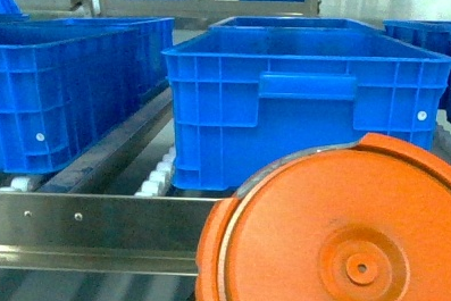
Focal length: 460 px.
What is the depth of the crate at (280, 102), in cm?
51.1
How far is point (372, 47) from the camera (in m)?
0.861
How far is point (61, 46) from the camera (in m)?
0.581
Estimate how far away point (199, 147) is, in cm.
52.5
